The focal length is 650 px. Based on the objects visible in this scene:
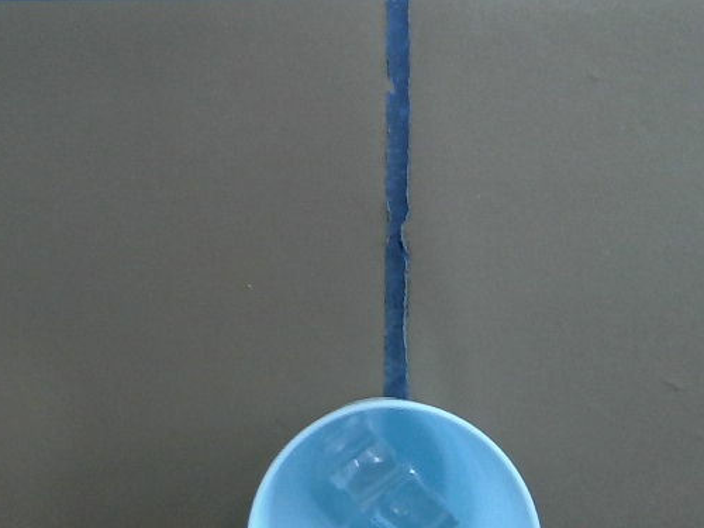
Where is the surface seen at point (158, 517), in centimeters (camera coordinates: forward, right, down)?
(25.5, -7.6, 9.9)

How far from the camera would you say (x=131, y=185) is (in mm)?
264

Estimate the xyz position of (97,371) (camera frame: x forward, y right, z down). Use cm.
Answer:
(25.9, -10.2, 4.3)

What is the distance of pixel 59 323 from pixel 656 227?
0.24 m

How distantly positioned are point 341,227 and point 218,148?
60mm

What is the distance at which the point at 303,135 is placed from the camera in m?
0.27

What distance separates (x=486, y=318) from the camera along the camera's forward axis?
260 mm

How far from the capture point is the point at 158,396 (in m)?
0.26

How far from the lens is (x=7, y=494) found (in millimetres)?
256

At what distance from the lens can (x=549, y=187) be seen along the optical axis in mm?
263

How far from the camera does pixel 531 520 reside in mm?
177

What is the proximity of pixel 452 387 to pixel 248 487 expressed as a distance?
0.292 feet

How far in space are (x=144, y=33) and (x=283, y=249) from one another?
0.360 ft

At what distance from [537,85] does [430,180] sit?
5.9cm

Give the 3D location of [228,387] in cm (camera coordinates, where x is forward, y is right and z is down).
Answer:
(25.9, -4.9, 4.9)

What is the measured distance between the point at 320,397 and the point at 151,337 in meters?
0.07

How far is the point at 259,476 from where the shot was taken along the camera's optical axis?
0.26 meters

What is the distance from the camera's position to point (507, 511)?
0.19 meters
